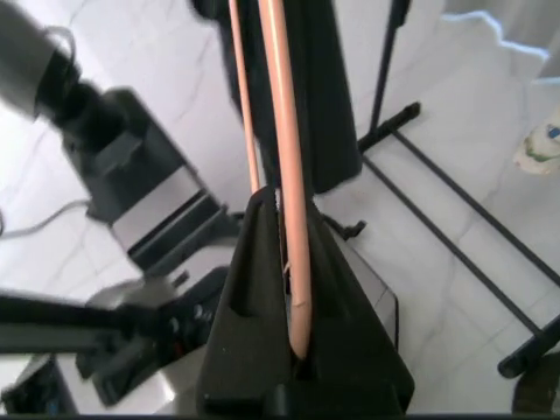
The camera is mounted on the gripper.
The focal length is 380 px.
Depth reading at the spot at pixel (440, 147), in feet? 4.1 feet
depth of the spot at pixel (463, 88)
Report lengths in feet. 4.3 feet
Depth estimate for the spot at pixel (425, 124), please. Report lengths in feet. 4.2 feet
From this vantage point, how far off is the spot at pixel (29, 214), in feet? 4.1 feet
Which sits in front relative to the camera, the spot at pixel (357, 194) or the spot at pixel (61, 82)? the spot at pixel (61, 82)
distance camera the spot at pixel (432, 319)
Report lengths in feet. 3.4 feet
